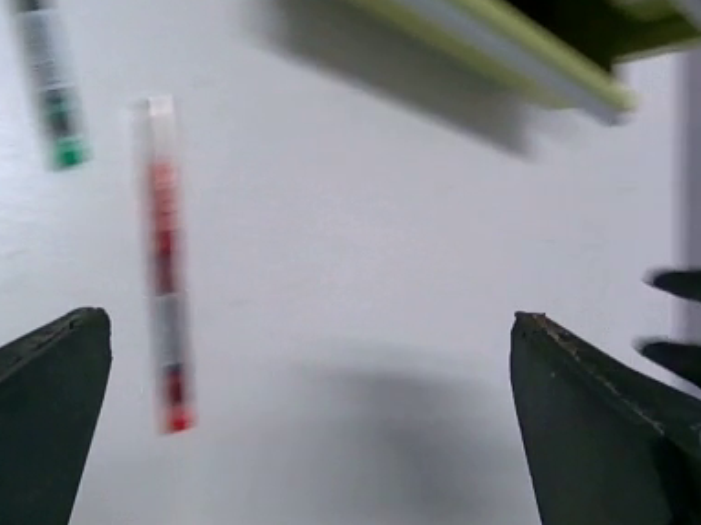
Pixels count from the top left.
What's the depth to the green pen at <35, 21>?
(A) 48.9 centimeters (B) 26.9 centimeters
(B)
How far away from the viewer does the spot at <96, 233> sit?
(A) 47.7 centimeters (B) 28.4 centimeters
(B)
Which one is closer up, the spot at <668, 107> or the spot at <458, 267>?
(A) the spot at <668, 107> (B) the spot at <458, 267>
(B)
Estimate depth: the spot at <63, 385>.
(A) 24.6 centimeters (B) 12.5 centimeters
(B)
